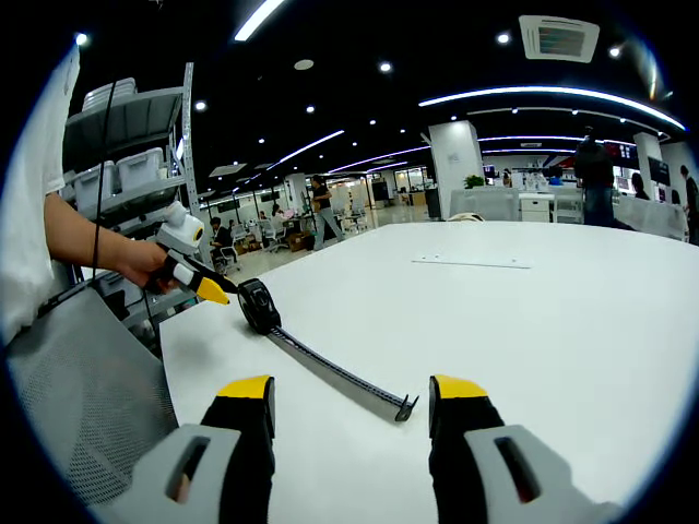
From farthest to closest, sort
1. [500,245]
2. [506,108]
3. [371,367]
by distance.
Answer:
1. [506,108]
2. [500,245]
3. [371,367]

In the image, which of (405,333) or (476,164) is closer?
(405,333)

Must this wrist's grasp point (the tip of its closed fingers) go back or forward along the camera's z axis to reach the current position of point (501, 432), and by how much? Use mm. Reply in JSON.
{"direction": "back", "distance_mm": 80}

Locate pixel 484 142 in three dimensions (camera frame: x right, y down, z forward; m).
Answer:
(3.721, -3.594, 5.013)

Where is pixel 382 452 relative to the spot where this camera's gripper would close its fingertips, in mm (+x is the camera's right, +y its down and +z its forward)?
(20, 82, 13)

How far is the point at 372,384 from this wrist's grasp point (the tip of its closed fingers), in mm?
111

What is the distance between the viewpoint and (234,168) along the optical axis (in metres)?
4.669

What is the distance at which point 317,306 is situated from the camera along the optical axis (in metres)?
0.430

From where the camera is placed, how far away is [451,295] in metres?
0.364

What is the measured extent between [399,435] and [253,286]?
0.308m

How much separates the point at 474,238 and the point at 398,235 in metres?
0.332

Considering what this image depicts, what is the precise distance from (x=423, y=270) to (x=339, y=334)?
0.271 m

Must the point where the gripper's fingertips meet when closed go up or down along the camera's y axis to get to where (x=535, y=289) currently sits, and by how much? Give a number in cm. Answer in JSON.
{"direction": "up", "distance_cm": 2.7}

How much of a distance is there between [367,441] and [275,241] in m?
5.312

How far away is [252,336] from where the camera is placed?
1.157 ft

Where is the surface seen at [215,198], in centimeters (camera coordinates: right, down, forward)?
(-339.0, -177.3, 480.5)

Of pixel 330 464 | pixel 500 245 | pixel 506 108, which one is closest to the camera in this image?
pixel 330 464

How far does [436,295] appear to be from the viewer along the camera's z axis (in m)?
0.378

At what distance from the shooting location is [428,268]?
509mm

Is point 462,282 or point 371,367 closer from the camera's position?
point 371,367

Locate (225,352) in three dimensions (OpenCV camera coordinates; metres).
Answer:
(-0.204, 0.132, 0.313)

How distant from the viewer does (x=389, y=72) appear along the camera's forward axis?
250.1 cm

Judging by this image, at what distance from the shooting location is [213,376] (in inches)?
10.04

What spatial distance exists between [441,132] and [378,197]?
2312 mm

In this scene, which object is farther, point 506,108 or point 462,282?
point 506,108

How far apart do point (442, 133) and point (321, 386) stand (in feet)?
19.386

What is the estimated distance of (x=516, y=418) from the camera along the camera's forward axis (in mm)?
126
